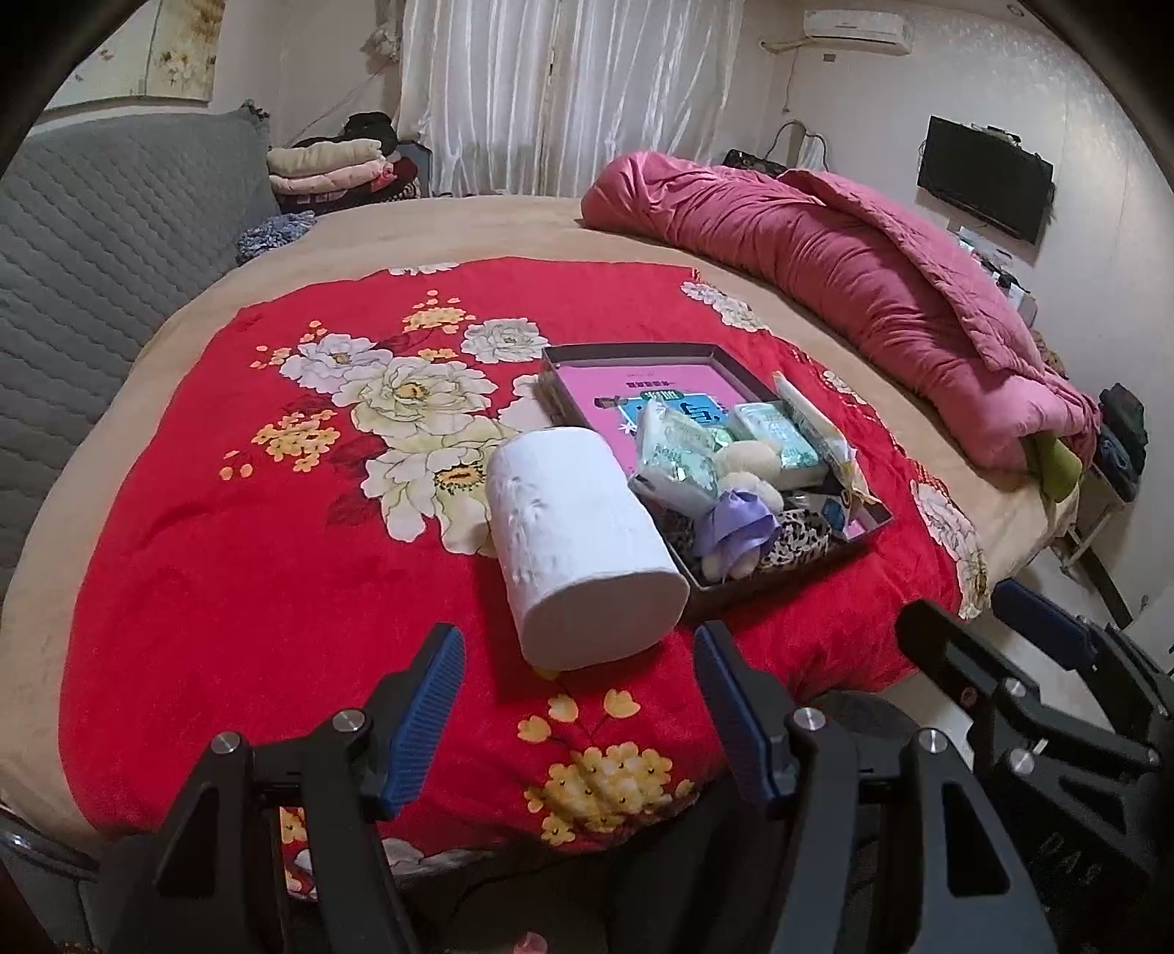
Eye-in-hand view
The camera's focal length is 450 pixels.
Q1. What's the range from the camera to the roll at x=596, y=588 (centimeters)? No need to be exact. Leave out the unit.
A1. 20

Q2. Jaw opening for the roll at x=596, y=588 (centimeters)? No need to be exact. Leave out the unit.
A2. 8

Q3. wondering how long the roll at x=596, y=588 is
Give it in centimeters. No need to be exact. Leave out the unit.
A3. 14

